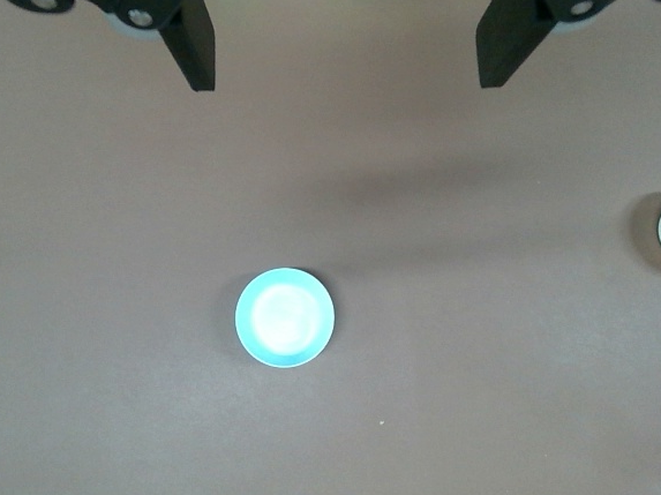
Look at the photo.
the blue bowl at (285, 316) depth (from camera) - 584 millimetres
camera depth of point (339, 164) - 626 millimetres
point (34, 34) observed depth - 639 millimetres
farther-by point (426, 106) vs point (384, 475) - 89 millimetres
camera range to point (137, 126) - 622 millimetres
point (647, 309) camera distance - 610 millimetres
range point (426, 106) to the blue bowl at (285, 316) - 358 millimetres
